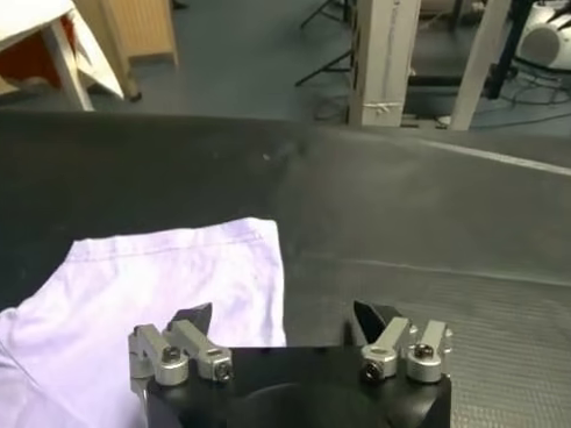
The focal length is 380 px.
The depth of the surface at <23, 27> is 793 mm.
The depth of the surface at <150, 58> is 2579 mm.
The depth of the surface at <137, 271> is 262 mm.
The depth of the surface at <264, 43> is 2717 mm.
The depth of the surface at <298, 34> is 2825 mm.
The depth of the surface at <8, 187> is 337 mm.
